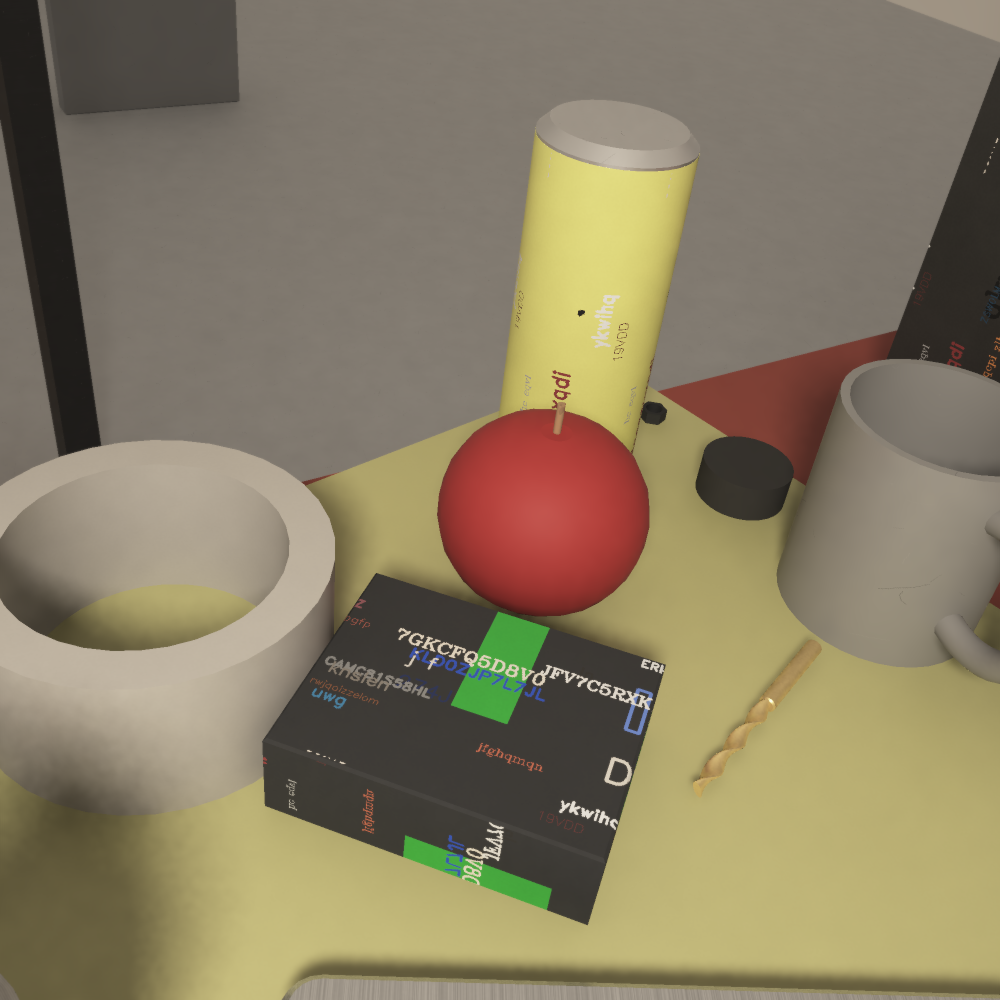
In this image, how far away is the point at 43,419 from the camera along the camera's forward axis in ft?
6.16

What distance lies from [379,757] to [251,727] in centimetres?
3.6

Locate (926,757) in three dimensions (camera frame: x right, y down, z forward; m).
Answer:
(0.128, 0.078, 0.327)

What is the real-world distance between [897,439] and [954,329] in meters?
0.09

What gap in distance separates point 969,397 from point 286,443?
162.6 centimetres

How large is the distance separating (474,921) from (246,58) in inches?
146.11

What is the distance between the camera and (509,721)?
0.28 meters

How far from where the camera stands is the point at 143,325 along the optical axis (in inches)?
85.01

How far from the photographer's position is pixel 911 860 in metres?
0.30

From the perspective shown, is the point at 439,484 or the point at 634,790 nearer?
the point at 634,790

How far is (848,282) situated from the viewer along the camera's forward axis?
105.38 inches

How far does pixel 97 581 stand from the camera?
1.107 feet

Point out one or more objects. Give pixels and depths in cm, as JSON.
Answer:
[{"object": "nut", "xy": [653, 413], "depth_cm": 45.4}]

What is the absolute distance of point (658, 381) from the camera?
7.227 ft

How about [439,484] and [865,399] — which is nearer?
[865,399]

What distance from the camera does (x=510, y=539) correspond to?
0.32 meters

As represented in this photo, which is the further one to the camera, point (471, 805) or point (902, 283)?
point (902, 283)

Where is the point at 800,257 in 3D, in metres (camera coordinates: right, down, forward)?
(0.764, -0.617, 2.765)
